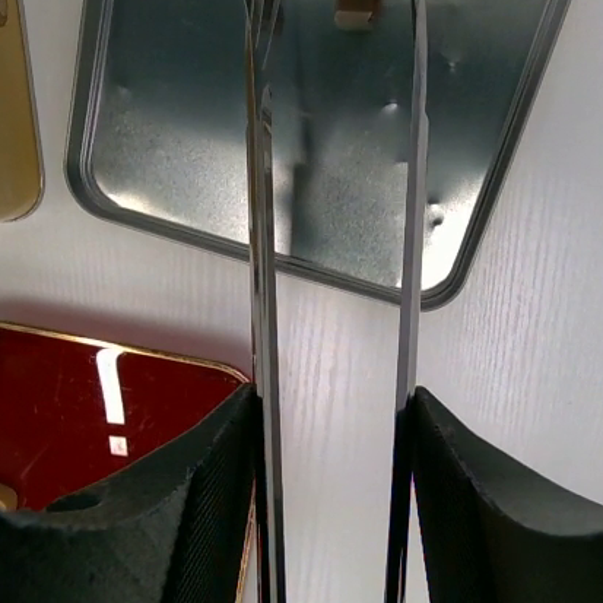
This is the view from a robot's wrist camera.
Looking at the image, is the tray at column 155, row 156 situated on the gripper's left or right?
left
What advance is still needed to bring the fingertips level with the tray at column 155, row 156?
141 millimeters
